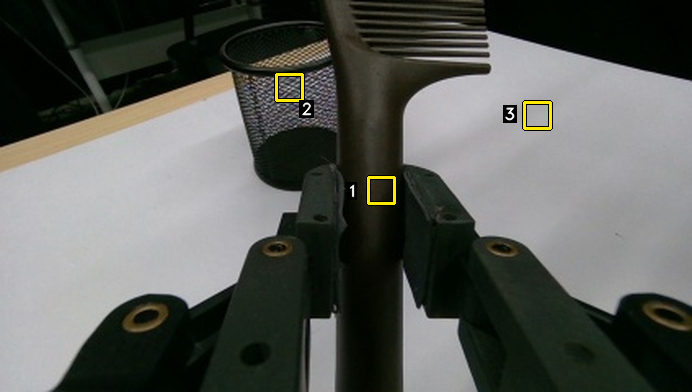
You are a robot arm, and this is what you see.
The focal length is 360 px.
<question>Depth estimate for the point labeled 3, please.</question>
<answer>342 mm</answer>
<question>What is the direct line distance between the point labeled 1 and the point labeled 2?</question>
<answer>153 mm</answer>
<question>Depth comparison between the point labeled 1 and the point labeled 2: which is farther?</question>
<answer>the point labeled 2</answer>
